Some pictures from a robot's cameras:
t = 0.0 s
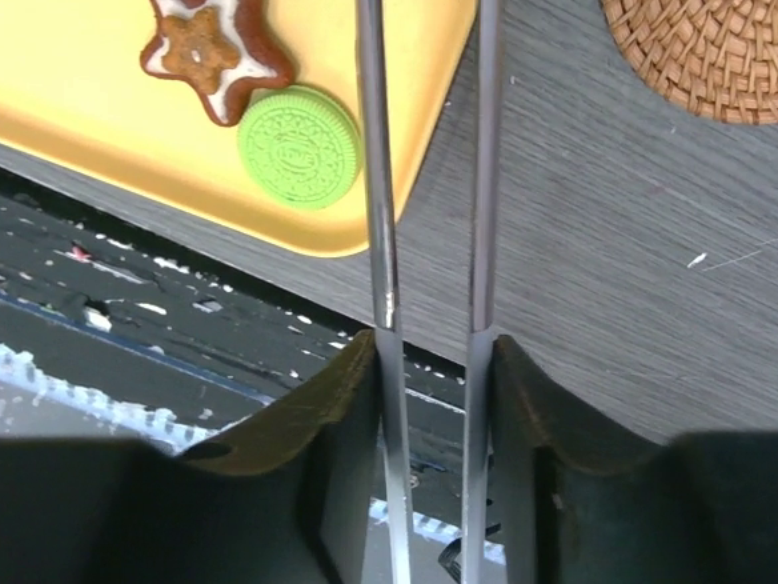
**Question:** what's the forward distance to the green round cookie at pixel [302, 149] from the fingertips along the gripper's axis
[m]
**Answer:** 0.08 metres

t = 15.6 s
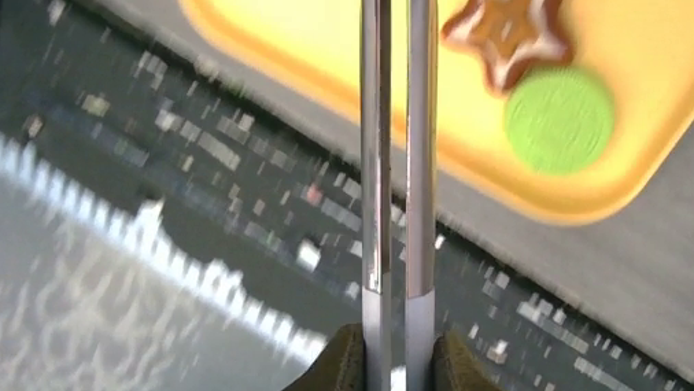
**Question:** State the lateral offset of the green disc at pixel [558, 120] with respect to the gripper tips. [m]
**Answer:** Right by 0.06 metres

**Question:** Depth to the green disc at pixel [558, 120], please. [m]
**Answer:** 0.24 metres

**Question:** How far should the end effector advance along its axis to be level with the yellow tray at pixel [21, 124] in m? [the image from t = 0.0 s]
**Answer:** 0.10 metres

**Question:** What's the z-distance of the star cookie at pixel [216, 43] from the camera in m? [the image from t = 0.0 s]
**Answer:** 0.18 metres

